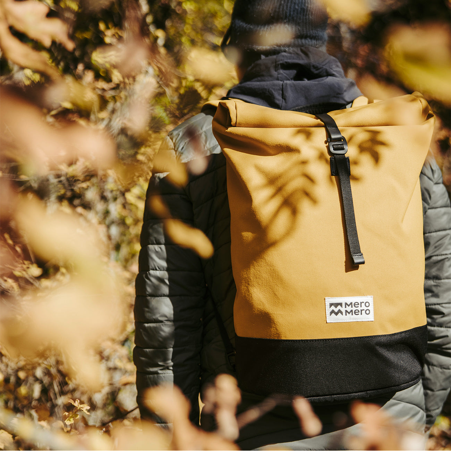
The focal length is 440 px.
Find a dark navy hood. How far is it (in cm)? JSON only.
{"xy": [297, 83], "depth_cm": 76.3}
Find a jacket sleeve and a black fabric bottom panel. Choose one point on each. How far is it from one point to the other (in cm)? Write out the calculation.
Jacket sleeve: at (167, 299), depth ≈ 80.0 cm
Black fabric bottom panel: at (331, 365), depth ≈ 66.5 cm
Gap across the image ≈ 27.6 cm
Depth gap = 80.0 − 66.5 = 13.5 cm
Straight-line distance = √(gap across the image² + depth gap²) = √(27.6² + 13.5²) = 30.7 cm
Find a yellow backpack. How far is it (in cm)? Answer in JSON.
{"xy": [328, 246], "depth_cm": 66.9}
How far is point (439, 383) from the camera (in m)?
0.871
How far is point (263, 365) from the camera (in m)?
0.681
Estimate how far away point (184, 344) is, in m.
0.813
